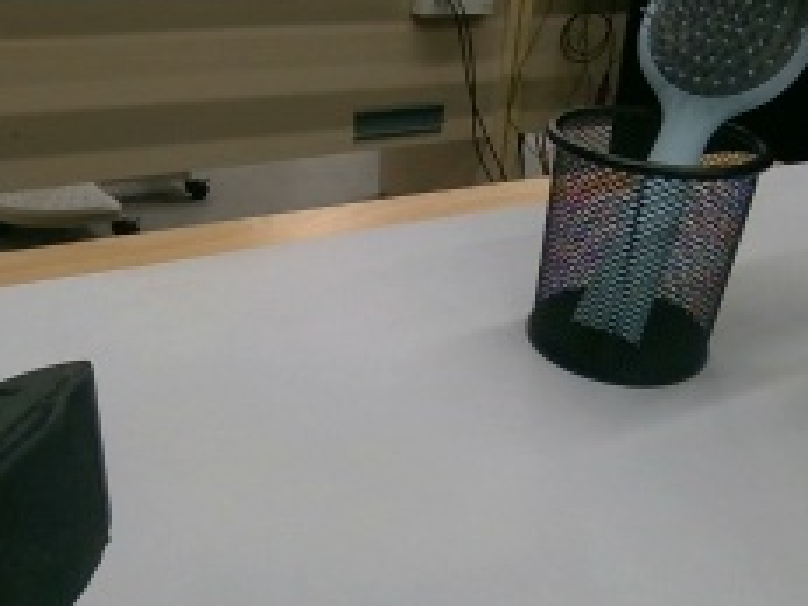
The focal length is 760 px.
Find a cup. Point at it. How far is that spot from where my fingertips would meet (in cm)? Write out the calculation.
Where the fingertips would meet: pixel (443, 393), depth ≈ 11.4 cm
Cup: pixel (648, 218), depth ≈ 28.9 cm
Forward = object depth - fingertip depth = 28.9 - 11.4 = 17.5 cm
Right of the fingertips ≈ 9.3 cm
Down from the fingertips ≈ -5.5 cm
Total distance = sqrt(forward^2 + right^2 + down^2) = sqrt(17.5^2 + 9.3^2 + (-5.5)^2) = 20.6 cm
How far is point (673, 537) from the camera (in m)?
0.247
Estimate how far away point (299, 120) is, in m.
1.523
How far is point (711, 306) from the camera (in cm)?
32.1
